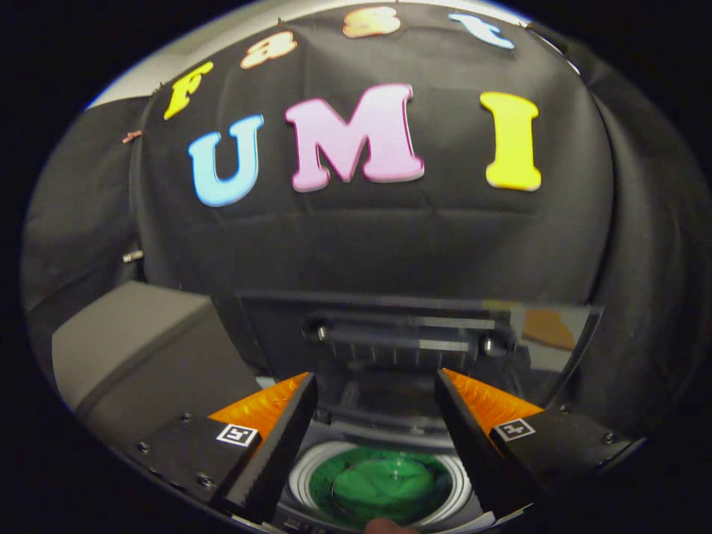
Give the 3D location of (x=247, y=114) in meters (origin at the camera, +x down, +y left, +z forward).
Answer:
(-0.548, 0.352, 0.554)

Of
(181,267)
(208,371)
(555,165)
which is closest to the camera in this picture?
(208,371)

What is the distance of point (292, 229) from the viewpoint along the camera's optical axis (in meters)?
0.693

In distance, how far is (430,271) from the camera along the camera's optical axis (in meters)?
0.651

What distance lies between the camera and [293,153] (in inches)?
23.42

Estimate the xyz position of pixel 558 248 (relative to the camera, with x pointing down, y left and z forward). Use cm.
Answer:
(-7.1, -58.9, 52.7)

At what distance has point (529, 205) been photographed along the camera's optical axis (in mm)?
504

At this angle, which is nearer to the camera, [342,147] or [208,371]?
[208,371]

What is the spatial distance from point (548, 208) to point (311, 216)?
26.23 inches

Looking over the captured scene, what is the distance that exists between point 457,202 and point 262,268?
63.4cm

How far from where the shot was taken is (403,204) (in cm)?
58.6

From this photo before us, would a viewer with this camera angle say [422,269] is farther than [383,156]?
Yes

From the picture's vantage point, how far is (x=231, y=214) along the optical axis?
2.325 ft

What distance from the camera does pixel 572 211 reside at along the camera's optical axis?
1.539ft

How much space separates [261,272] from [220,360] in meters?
0.549

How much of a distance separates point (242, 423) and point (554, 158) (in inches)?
31.19

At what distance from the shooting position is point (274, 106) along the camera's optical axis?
0.534 m

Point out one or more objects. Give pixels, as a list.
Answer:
- washing machine (384, 444)
